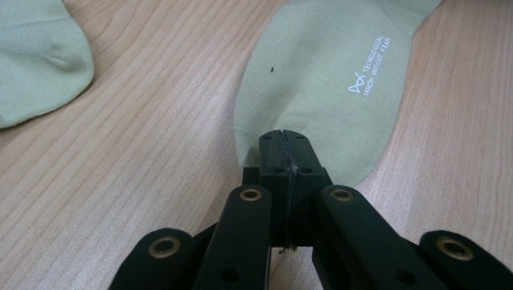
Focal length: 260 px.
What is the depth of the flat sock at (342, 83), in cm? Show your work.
Real size ≈ 7.5 cm
Edges: (254, 50), (399, 105)
Size in pixels = √((399 - 254)² + (105 - 50)²) = 155 px
Distance = focal length × real size / size in pixels = 260 × 7.5 / 155 = 12.6 cm
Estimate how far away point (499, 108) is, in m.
0.133
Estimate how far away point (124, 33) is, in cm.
14.3
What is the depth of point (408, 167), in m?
0.117
